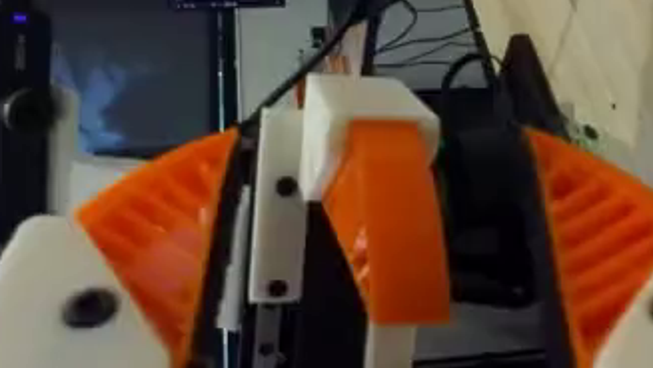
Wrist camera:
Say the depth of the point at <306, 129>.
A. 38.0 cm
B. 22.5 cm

B

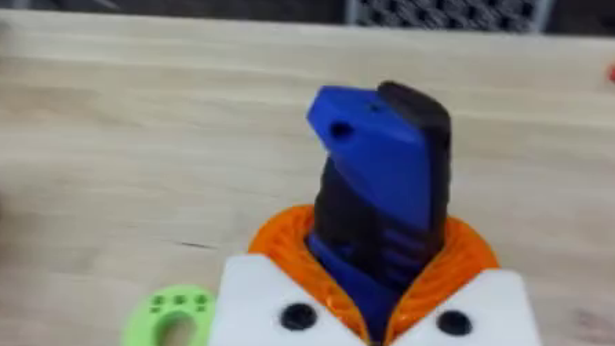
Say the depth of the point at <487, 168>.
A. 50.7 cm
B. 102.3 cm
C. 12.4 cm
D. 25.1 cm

A

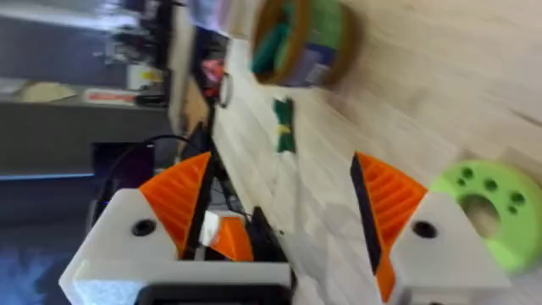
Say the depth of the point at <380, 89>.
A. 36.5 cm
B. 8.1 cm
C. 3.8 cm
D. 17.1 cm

A

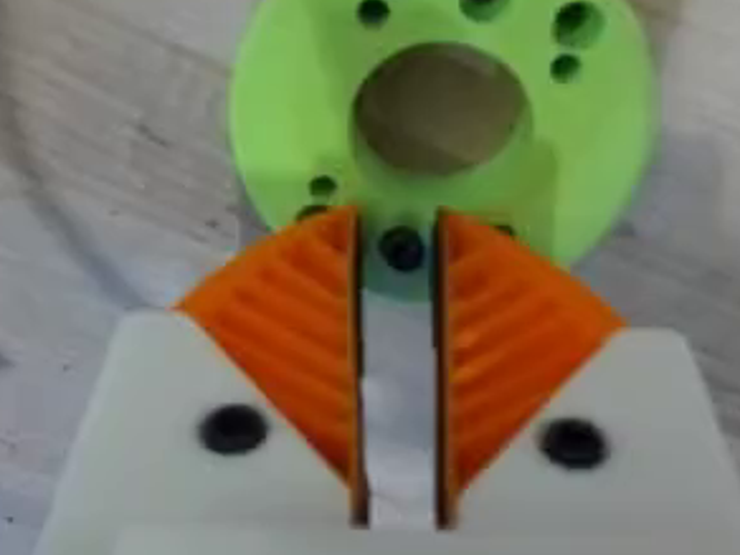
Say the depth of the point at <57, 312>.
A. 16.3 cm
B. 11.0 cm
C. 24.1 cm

C

